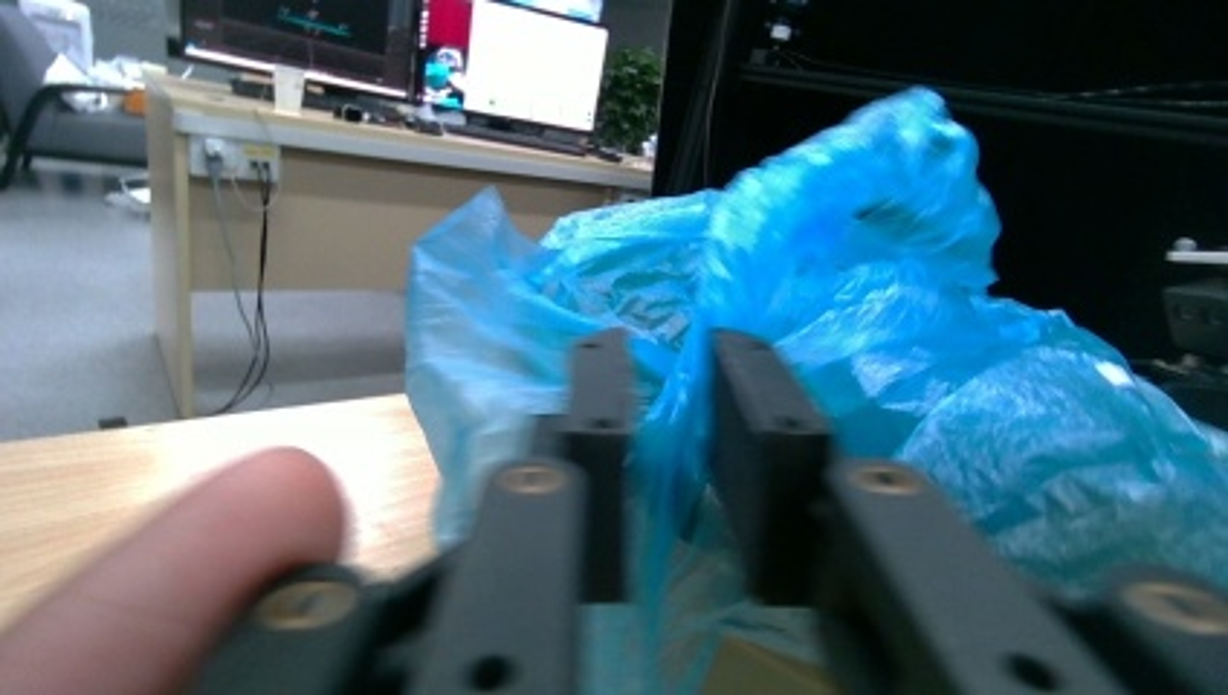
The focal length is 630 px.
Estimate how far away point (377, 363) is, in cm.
200.7
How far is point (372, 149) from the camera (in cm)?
148.8
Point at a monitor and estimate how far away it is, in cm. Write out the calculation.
Location: (346, 39)
Edge pixels: (183, 49), (415, 49)
Size in the image = 415 - 183 = 232 px
Real size ≈ 62.1 cm
Distance = focal length × real size / size in the image = 630 × 62.1 / 232 = 168.6 cm
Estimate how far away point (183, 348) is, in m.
1.485
